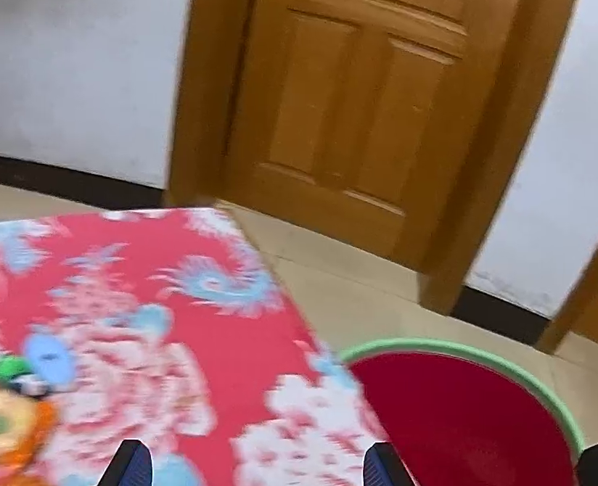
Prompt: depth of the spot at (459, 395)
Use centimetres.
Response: It's roughly 39.6 centimetres from the lens.

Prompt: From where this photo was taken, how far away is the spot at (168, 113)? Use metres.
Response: Looks like 1.297 metres.

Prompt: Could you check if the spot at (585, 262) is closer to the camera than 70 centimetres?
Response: No.

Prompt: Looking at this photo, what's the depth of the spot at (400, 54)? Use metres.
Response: Roughly 1.299 metres from the viewpoint.

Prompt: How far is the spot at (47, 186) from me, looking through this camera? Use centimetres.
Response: Somewhere near 147.9 centimetres.

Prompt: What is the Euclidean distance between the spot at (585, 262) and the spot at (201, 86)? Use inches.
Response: Estimated: 50.0 inches.

